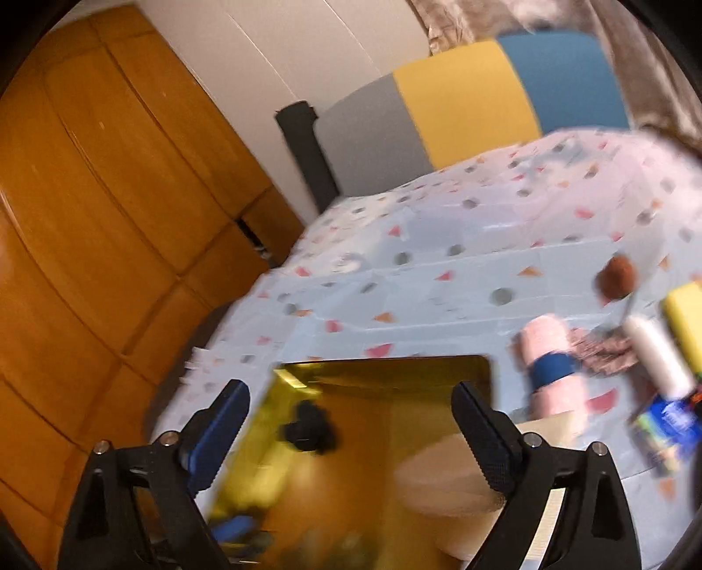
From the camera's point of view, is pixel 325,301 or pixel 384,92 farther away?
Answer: pixel 384,92
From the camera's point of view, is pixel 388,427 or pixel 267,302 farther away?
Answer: pixel 267,302
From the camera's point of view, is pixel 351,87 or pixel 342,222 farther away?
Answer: pixel 351,87
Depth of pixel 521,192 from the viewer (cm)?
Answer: 45.3
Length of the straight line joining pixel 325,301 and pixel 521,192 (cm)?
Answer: 47.4
